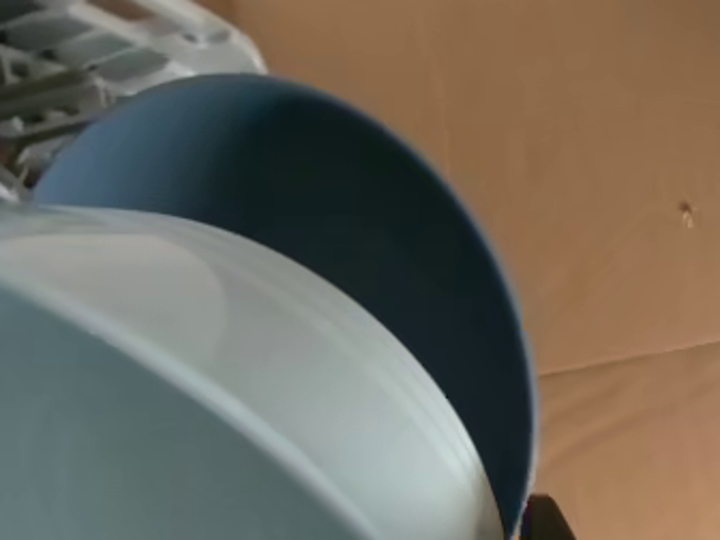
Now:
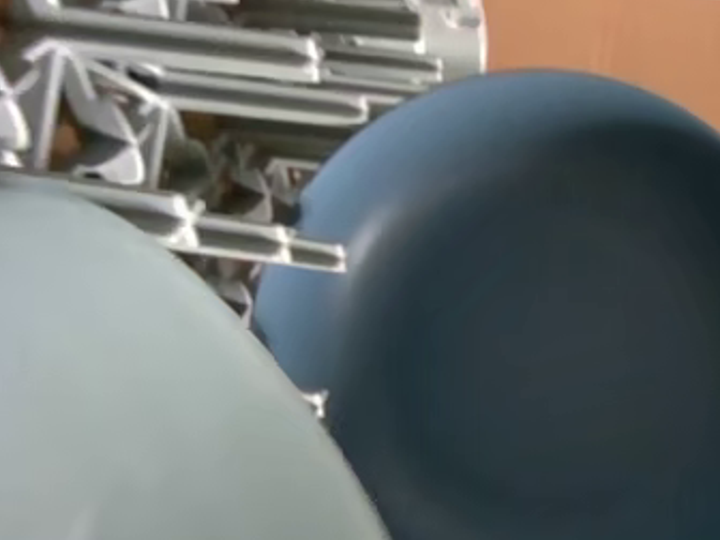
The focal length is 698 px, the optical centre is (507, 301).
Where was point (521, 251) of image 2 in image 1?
hidden
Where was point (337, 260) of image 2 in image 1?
hidden
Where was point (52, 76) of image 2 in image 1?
out of view
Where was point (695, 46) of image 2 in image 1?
out of view
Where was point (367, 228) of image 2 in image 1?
hidden
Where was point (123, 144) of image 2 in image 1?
out of view
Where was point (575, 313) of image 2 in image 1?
hidden
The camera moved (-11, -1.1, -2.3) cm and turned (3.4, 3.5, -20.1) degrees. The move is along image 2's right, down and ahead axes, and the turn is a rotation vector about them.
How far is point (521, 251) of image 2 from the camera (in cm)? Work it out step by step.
Same point in image 1: hidden, so can't triangulate
Depth by eye ≈ 27.1 cm
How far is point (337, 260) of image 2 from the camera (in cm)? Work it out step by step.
Same point in image 1: hidden, so can't triangulate
Depth by eye ≈ 24.2 cm
